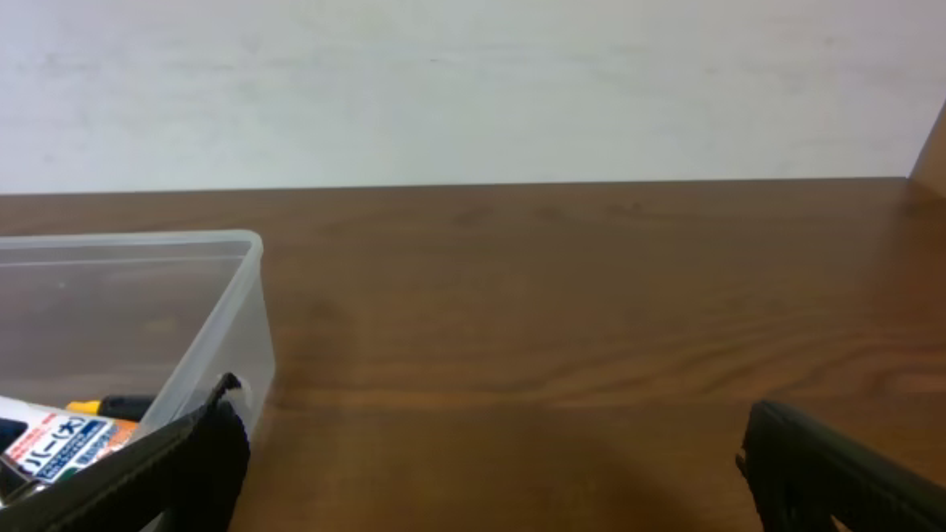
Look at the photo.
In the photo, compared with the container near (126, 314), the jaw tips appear lower.
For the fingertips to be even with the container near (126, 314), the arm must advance 21cm.
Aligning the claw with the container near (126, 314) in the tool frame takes 23cm left and 10cm down.
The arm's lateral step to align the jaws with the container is 23cm left.
